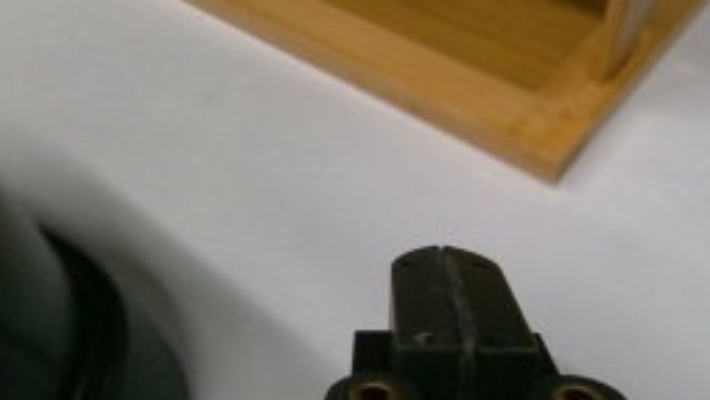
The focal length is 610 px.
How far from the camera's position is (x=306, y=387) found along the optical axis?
0.139 metres

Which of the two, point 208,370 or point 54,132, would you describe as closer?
point 208,370

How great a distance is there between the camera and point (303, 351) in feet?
0.476

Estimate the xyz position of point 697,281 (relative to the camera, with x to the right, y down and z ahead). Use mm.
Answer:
(84, 20, 144)

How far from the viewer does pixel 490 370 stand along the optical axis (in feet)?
0.239

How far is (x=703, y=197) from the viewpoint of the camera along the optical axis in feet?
0.525

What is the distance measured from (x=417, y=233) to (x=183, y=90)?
99 millimetres

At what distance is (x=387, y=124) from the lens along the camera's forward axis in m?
0.189

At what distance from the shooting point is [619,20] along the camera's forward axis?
0.568ft

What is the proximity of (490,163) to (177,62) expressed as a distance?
0.382 feet

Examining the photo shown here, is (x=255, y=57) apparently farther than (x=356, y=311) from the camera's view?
Yes

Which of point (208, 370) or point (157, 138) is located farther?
point (157, 138)

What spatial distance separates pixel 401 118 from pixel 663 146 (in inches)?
3.03

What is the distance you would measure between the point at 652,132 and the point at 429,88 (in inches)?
2.66

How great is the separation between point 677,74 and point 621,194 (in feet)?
0.179

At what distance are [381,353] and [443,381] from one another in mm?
16

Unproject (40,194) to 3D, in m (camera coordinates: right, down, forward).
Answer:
(-0.094, -0.001, 0.187)

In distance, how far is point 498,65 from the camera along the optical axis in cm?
19.7

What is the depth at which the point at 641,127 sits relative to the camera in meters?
0.178

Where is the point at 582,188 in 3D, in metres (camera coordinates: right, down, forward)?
(0.063, -0.003, 0.166)

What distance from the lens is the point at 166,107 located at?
20.6 centimetres
